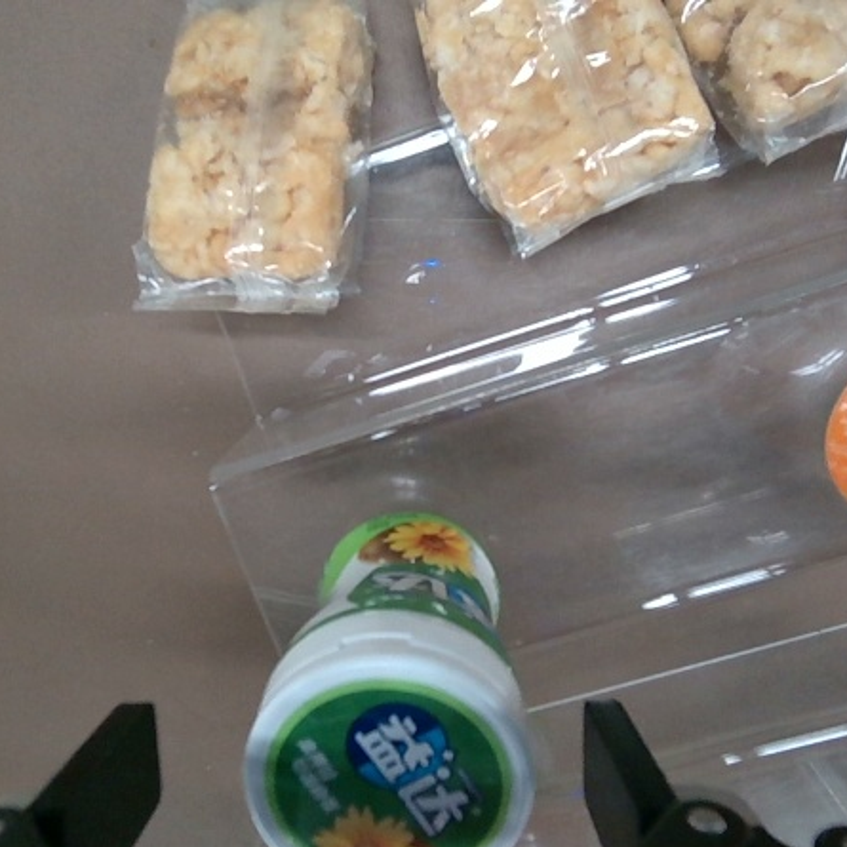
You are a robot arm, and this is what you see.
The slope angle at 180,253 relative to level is 14°.
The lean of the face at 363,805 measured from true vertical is 89°.
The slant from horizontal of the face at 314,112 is 27°.
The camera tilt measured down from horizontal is 79°.
